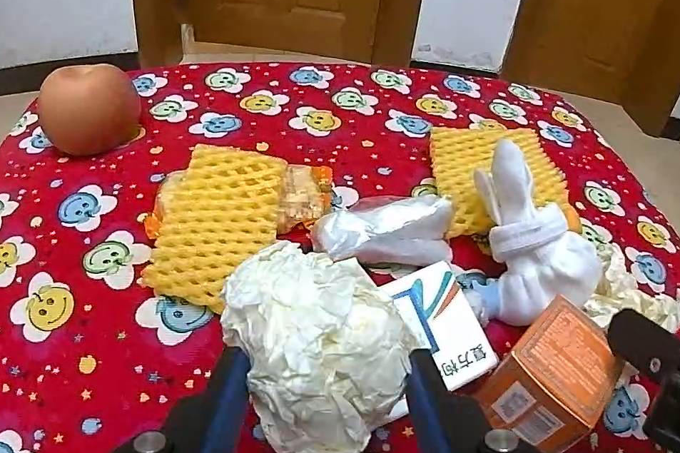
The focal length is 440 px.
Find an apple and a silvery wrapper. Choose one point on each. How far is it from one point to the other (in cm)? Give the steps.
Apple: pixel (90, 110), depth ~ 25.0 cm
Silvery wrapper: pixel (379, 232), depth ~ 20.5 cm
Gap in the image plane ~ 20.0 cm
Depth gap = 25.0 - 20.5 = 4.5 cm
Distance = sqrt(gap in the image plane**2 + depth gap**2) = sqrt(20.0**2 + 4.5**2) = 20.5 cm
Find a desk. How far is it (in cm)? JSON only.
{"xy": [1, 360], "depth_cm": 16.3}
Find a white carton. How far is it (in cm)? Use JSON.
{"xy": [443, 324], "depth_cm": 16.6}
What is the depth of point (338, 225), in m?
0.200
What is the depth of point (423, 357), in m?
0.111
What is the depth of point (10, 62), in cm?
128.2
